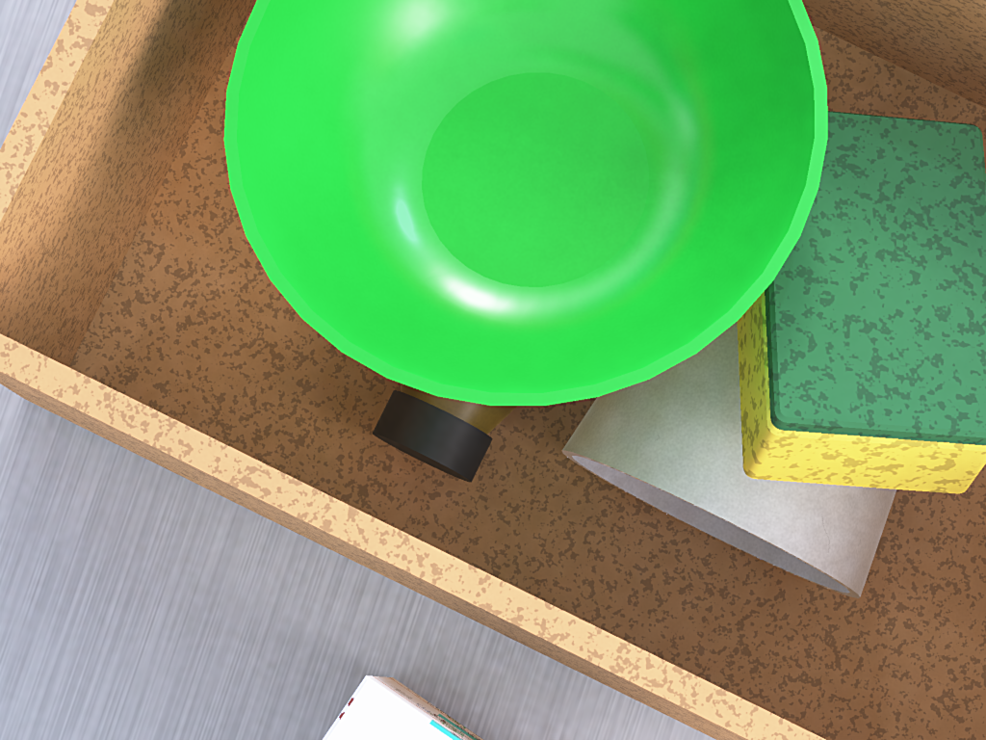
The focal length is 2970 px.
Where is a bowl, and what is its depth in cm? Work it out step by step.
Position in the image: (524, 179)
Edge pixels: (235, 202), (812, 202)
Apparent size = 812 - 235 = 577 px
Actual size ~ 13.4 cm
Distance from the camera = focal length * actual size / apparent size = 2970 * 13.4 / 577 = 69.0 cm
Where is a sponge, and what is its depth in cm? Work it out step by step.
Position in the image: (876, 318)
Edge pixels: (861, 114), (861, 486)
Apparent size = 486 - 114 = 372 px
Actual size ~ 9.1 cm
Distance from the camera = focal length * actual size / apparent size = 2970 * 9.1 / 372 = 72.7 cm
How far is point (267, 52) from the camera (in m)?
0.711
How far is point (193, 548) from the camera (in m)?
0.827
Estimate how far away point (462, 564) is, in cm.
65.7
